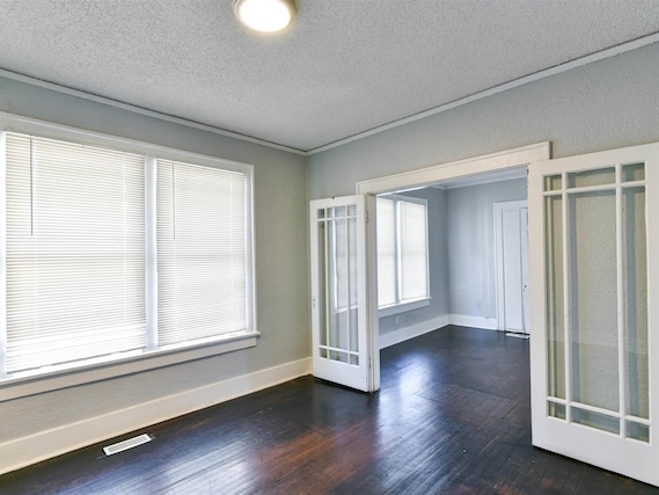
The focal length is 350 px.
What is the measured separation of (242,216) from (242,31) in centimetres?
203

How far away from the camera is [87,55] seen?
89.6 inches

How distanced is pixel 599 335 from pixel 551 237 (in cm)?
71

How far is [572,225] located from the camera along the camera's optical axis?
234cm

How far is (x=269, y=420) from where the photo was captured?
3.09 meters

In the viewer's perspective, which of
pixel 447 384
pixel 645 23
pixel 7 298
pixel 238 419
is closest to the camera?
pixel 645 23

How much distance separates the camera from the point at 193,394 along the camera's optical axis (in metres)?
3.35

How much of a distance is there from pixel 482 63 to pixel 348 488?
113 inches

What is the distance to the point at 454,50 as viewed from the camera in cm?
221

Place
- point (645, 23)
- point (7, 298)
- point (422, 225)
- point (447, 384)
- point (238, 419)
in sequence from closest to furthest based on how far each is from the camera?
1. point (645, 23)
2. point (7, 298)
3. point (238, 419)
4. point (447, 384)
5. point (422, 225)

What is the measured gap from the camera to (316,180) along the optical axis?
429cm

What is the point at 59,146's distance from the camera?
2.71 meters

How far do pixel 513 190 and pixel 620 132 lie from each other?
4.18m

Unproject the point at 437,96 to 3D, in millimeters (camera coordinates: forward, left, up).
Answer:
(2858, -885, 1235)

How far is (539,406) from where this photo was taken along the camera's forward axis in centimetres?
242

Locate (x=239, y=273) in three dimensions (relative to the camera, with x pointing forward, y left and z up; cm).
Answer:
(376, 95, -27)

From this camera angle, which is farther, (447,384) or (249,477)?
(447,384)

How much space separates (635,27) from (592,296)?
5.33 ft

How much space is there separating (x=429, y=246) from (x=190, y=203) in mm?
4368

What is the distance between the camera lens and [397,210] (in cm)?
583

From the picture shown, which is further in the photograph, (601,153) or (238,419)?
(238,419)

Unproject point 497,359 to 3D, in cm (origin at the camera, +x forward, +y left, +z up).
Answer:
(455, -221, -147)

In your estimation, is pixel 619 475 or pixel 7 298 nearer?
pixel 619 475
